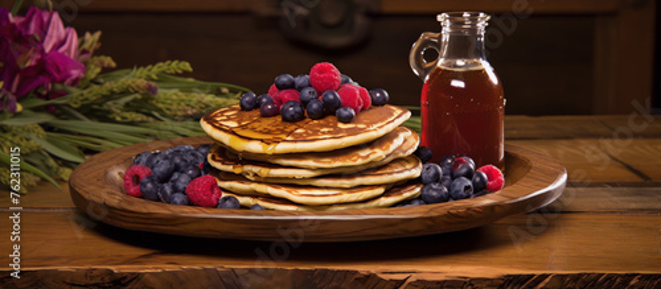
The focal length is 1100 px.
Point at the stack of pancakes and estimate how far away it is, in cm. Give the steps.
Location: (313, 160)
Edges: (208, 157), (419, 162)
Span in pixels = sqrt((419 - 208)**2 + (162 - 157)**2) = 211 px
True span ~ 13.7 cm
Depth = focal length * true span / span in pixels = 1100 * 13.7 / 211 = 71.4 cm
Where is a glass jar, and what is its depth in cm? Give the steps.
Location: (460, 91)
Edges: (447, 13), (477, 165)
Span in pixels = sqrt((477 - 447)**2 + (165 - 13)**2) = 155 px
True span ~ 11.5 cm
Depth = focal length * true span / span in pixels = 1100 * 11.5 / 155 = 81.6 cm
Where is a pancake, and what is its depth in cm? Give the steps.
Location: (300, 131)
Edges: (205, 131), (409, 115)
Span in pixels = sqrt((409 - 205)**2 + (131 - 115)**2) = 205 px
True span ~ 13.4 cm
Depth = focal length * true span / span in pixels = 1100 * 13.4 / 205 = 71.9 cm
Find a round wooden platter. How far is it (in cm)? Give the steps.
Location: (323, 224)
Edges: (73, 201), (561, 193)
Span in pixels = sqrt((561 - 73)**2 + (201 - 193)**2) = 488 px
True span ~ 29.4 cm
Depth = focal length * true span / span in pixels = 1100 * 29.4 / 488 = 66.3 cm
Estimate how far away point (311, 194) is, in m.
0.69
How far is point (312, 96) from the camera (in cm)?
75.3
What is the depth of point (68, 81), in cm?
98.3
